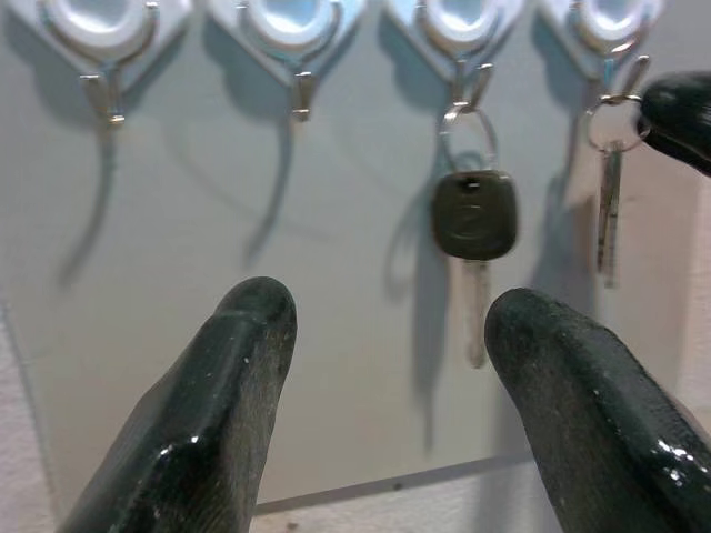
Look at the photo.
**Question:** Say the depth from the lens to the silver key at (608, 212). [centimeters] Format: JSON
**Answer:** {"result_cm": 18.6}

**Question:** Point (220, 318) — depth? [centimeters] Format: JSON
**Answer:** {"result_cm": 7.8}

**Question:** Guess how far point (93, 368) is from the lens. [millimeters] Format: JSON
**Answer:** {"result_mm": 165}

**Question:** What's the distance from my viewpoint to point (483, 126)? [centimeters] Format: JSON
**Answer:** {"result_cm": 17.4}

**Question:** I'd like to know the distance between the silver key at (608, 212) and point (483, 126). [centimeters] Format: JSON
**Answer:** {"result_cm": 6.5}

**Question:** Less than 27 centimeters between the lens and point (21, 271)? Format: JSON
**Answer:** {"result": true}

